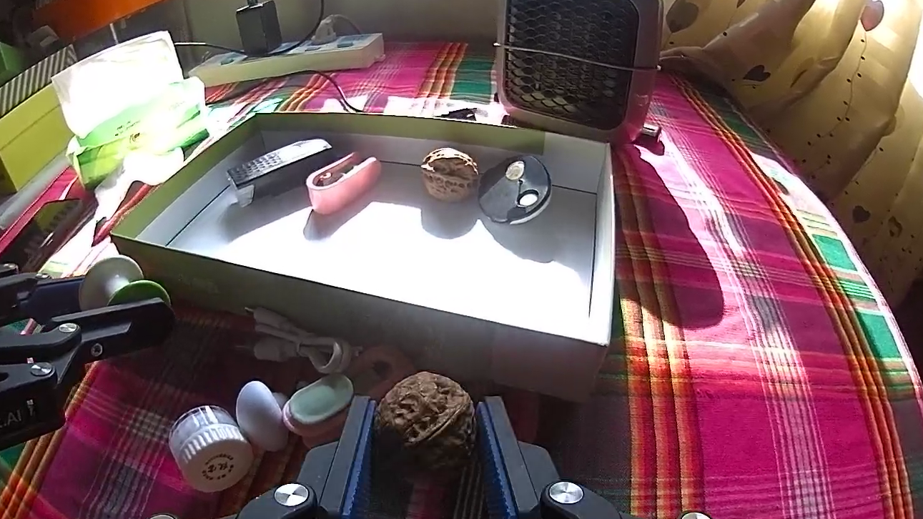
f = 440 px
What's the minimum gripper opening that fits around the brown walnut (inches)? -> 1.0 inches
Distance between the spool @ (122, 282) and the brown walnut @ (426, 422) please
Measure in inches. -> 5.5 inches
Order the brown walnut and the pink case by distance to the camera: which is closest? -> the brown walnut
Tell me the distance between the camera and the spool. Measure in inches. -> 6.0 inches
